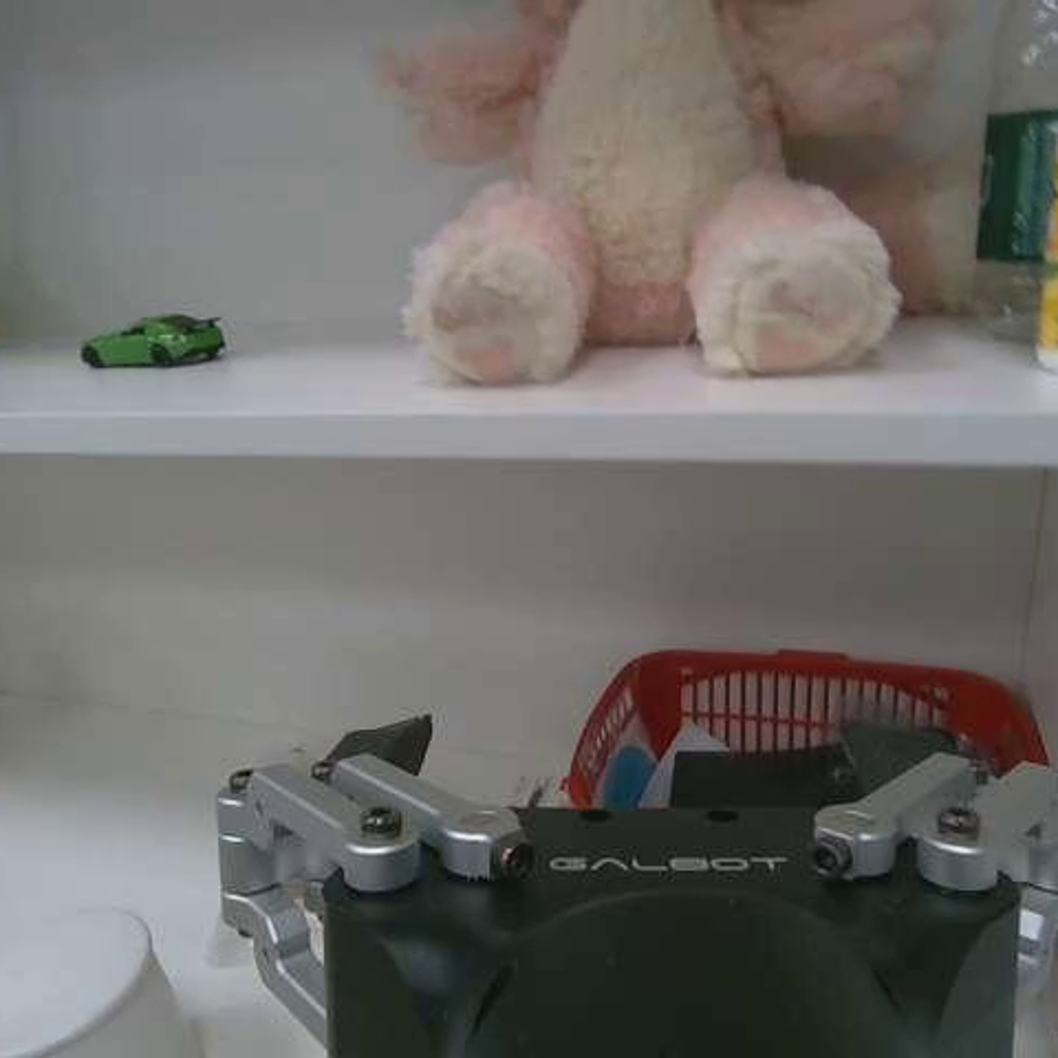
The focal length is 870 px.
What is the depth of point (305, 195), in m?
0.551
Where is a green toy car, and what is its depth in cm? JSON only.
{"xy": [162, 340], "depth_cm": 44.8}
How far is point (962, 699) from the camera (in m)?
0.542
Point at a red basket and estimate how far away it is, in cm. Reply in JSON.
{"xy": [761, 704], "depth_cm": 59.0}
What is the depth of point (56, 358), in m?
0.533
